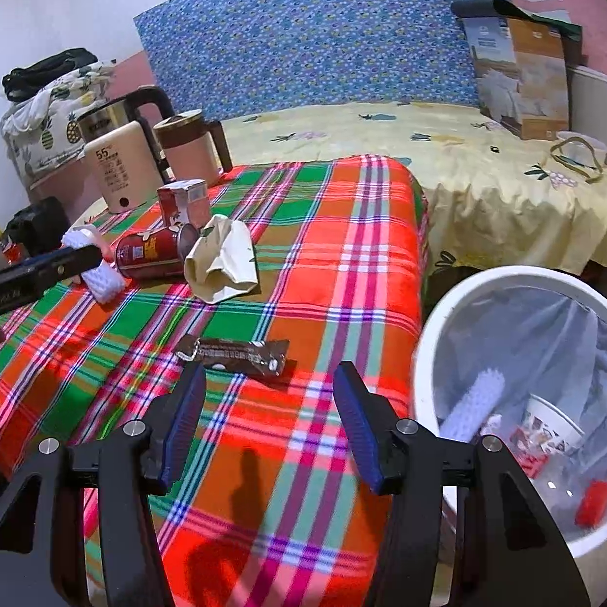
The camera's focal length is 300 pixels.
| the can seen at (158, 253) depth (from camera) | 280 mm |
| the brown wrapper depth (from camera) | 207 mm |
| estimated width of the brown wrapper | 23 mm |
